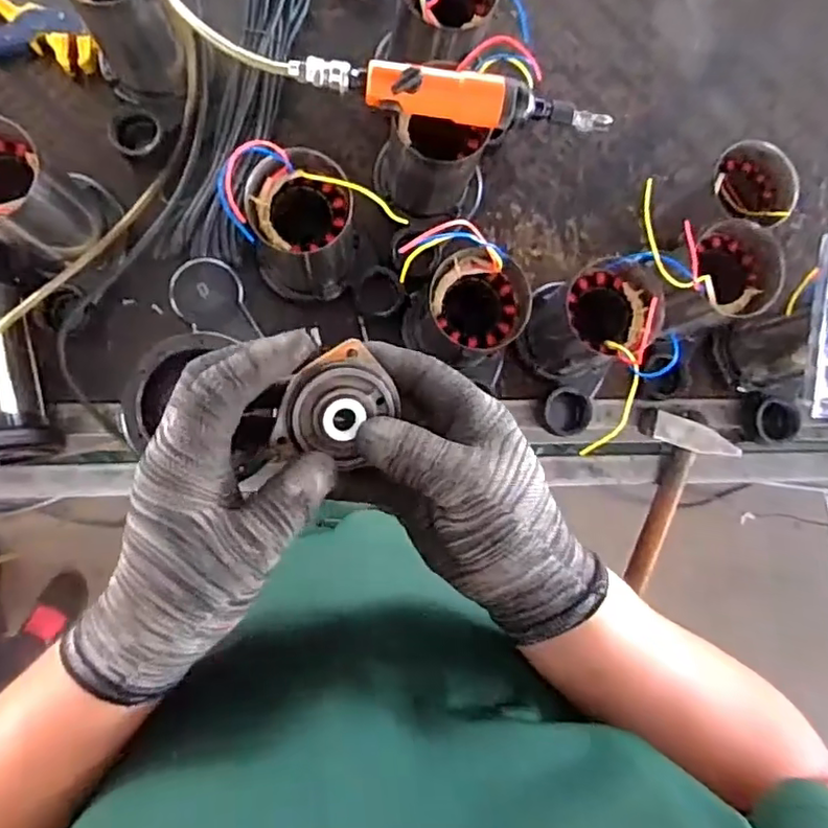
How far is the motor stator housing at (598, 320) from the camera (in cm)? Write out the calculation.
Edge pixels: (520, 357), (659, 284)
Physical size parallel to the image plane ≈ 16.0 cm
Size in the image = √((659 − 520)² + (357 − 284)²) = 157 px
Focal length ≈ 640 px
Depth = focal length × physical size / size in the image = 640 × 16.0 / 157 = 65.2 cm
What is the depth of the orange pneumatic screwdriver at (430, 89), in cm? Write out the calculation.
Edge pixels: (288, 71), (613, 122)
Physical size parallel to the image plane ≈ 28.0 cm
Size in the image = √((613 − 288)² + (122 − 71)²) = 329 px
Depth = focal length × physical size / size in the image = 640 × 28.0 / 329 = 54.5 cm
